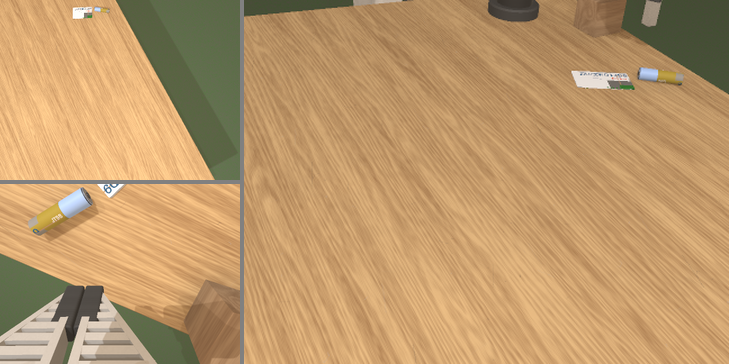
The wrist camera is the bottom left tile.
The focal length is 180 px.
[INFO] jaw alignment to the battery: Left by 4 centimeters; up by 2 centimeters
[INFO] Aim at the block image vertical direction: Down
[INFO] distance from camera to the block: 15 centimeters
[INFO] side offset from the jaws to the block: Right by 11 centimeters
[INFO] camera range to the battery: 16 centimeters
